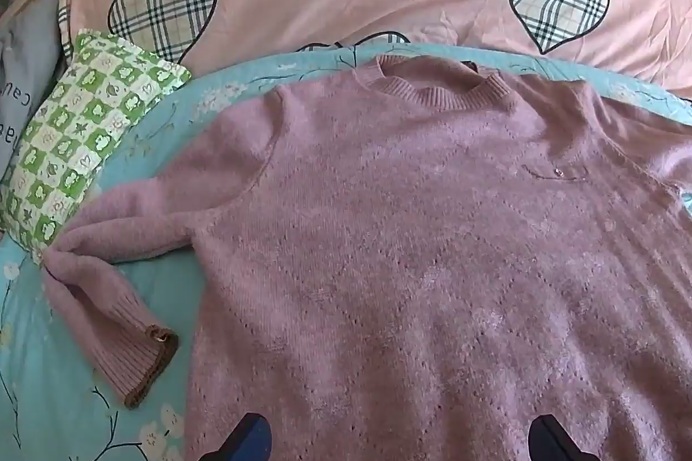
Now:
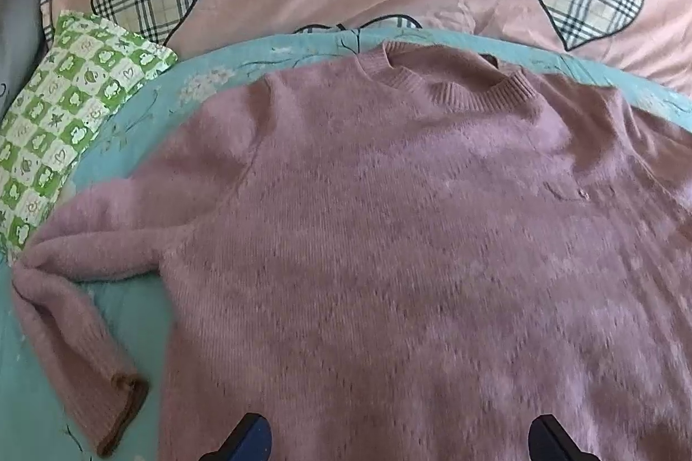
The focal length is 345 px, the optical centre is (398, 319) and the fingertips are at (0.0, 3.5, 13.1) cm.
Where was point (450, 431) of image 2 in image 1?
[449, 356]
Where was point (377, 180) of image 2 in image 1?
[378, 169]
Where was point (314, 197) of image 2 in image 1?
[325, 184]
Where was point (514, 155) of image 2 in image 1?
[494, 144]
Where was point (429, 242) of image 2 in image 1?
[424, 213]
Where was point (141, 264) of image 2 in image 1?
[174, 240]
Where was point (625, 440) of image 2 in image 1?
[612, 369]
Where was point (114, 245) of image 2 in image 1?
[147, 227]
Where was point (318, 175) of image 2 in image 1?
[327, 167]
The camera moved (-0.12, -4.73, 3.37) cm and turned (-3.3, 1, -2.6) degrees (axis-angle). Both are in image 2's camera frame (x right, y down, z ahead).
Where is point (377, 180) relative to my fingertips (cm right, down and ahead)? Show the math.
Same point in image 1: (378, 169)
Lens distortion: too large to triangulate
Depth by eye ≈ 24.2 cm
Right of the camera ≈ -1.5 cm
Down from the camera ≈ -10.4 cm
From the fingertips = (right, down, depth) - fingertips = (-1.5, -10.4, 24.2) - (0.0, 3.5, 13.1) = (-1.5, -13.9, 11.1) cm
Between the fingers? no
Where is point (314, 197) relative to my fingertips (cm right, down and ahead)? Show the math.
Same point in image 1: (325, 184)
Lens distortion: too large to triangulate
Depth by eye ≈ 23.7 cm
Right of the camera ≈ -6.2 cm
Down from the camera ≈ -9.0 cm
From the fingertips = (right, down, depth) - fingertips = (-6.2, -9.0, 23.7) - (0.0, 3.5, 13.1) = (-6.2, -12.5, 10.6) cm
Between the fingers? no
